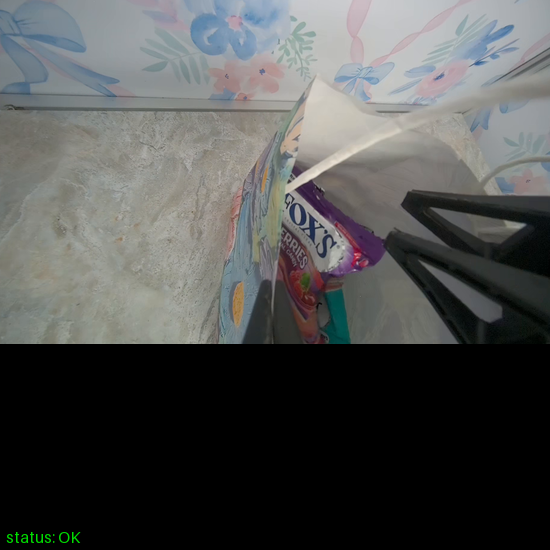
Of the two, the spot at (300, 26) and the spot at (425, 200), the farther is the spot at (300, 26).
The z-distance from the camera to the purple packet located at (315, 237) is 15.6 cm.
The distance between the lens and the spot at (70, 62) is 29.4 cm.
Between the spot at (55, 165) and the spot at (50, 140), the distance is 3.8 cm.
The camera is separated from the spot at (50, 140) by 29.4 cm.
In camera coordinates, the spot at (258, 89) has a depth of 43.0 cm.
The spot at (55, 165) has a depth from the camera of 28.6 cm.
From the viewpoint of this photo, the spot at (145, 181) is 31.5 cm away.
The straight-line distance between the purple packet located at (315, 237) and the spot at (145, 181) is 28.6 cm.
